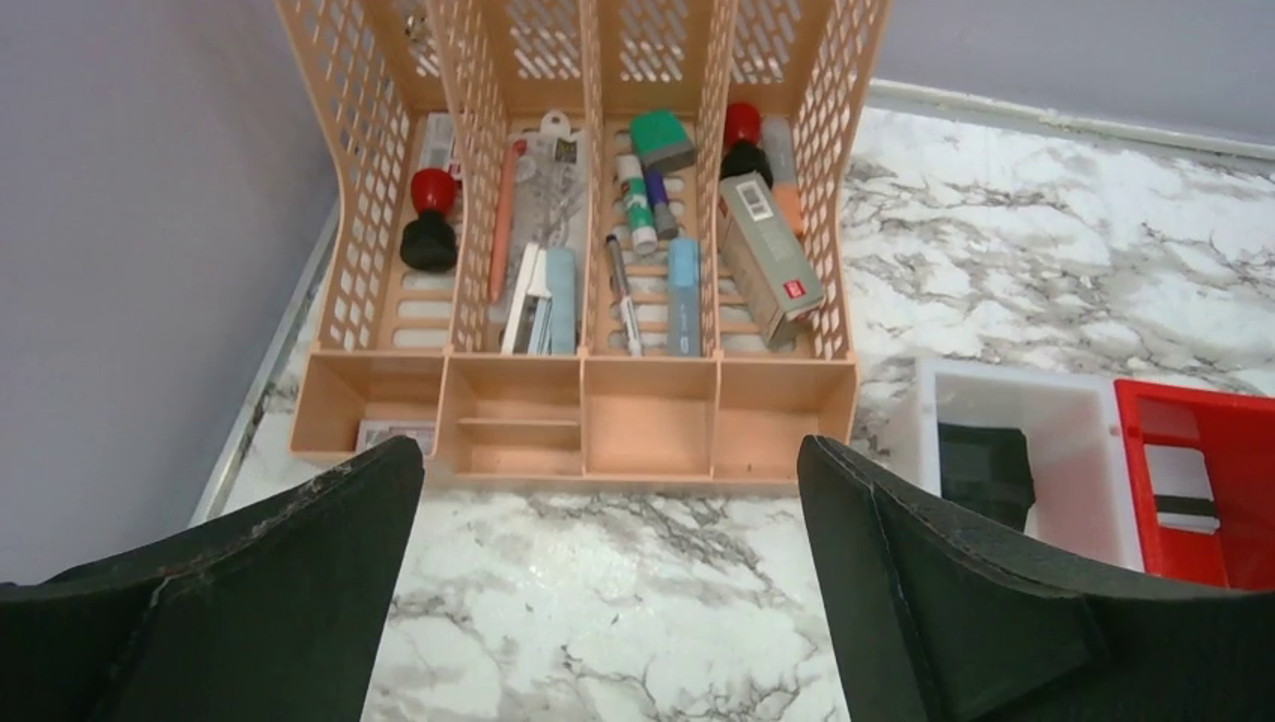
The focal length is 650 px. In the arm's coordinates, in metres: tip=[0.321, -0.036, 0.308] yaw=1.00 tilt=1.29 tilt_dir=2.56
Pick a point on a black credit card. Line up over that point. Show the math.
Black credit card: pixel (984, 467)
Going straight down, the gripper lands at: (617, 587)
Offset right in the picture ~ 0.250 m
Offset up in the picture ~ 0.075 m
Picture right, in the arm's axes = (cos(yaw), sin(yaw)) = (cos(1.00), sin(1.00)) = (0.540, 0.841)
Picture up, in the arm's axes = (-sin(yaw), cos(yaw)) = (-0.841, 0.540)
Move = offset right * picture right + offset up * picture up = 0.250 * (0.540, 0.841) + 0.075 * (-0.841, 0.540) = (0.072, 0.251) m
New position = tip + move = (0.321, -0.036) + (0.072, 0.251) = (0.393, 0.215) m
Distance to move = sqrt(0.072**2 + 0.251**2) = 0.261 m
Lined up already (within 0.02 m)? 0.261 >= 0.02, so no
